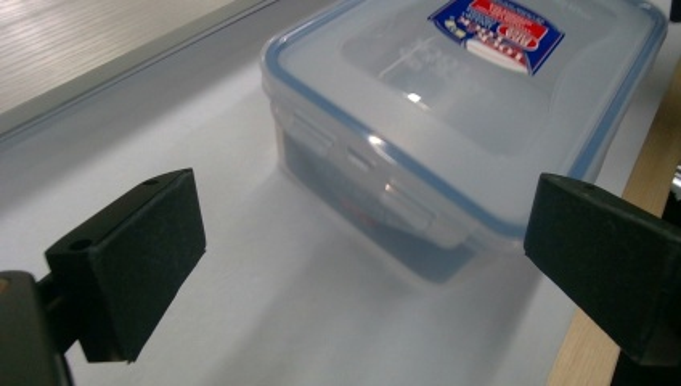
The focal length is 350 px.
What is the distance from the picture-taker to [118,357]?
0.211ft

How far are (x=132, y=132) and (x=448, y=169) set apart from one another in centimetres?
16.9

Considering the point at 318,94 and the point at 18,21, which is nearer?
the point at 318,94

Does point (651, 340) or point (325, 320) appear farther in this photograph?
point (325, 320)

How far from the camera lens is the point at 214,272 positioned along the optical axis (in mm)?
152

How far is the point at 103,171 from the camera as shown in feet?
0.57

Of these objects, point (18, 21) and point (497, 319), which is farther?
point (18, 21)

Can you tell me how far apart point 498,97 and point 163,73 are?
19.4 cm

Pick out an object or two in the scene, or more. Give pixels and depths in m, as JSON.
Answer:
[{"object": "container", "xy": [450, 121], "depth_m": 0.121}]

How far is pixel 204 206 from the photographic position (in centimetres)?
17.0

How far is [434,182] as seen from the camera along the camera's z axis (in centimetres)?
10.7

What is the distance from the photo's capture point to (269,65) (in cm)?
12.7

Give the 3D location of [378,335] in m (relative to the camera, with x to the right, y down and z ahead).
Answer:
(0.016, 0.060, 0.146)

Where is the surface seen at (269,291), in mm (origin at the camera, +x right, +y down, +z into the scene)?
(-31, 43, 151)

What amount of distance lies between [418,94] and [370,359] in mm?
105

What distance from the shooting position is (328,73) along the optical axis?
0.13 metres

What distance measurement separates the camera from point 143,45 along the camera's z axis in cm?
20.7

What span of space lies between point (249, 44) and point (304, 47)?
0.412 feet
